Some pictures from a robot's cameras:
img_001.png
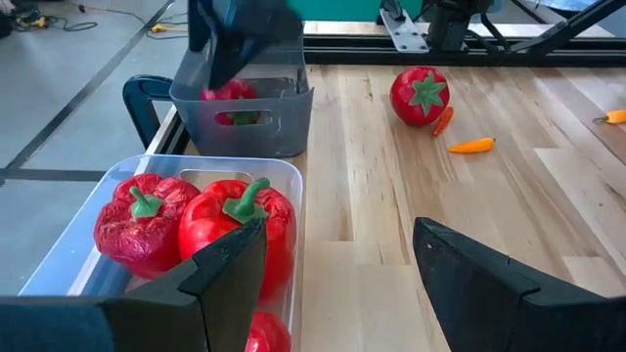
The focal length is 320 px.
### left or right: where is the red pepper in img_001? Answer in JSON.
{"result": "left"}

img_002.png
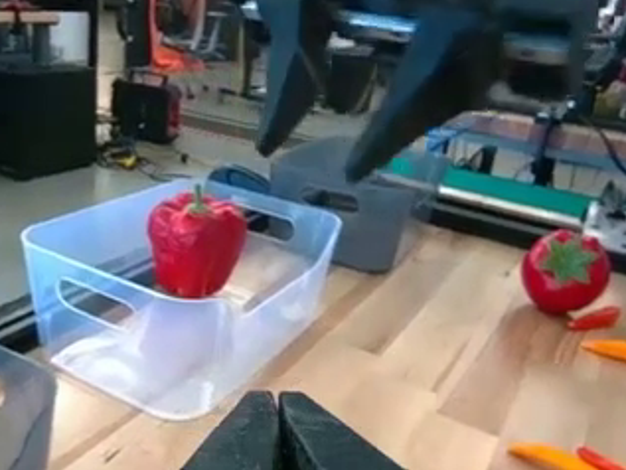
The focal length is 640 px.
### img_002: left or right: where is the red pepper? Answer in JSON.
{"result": "left"}

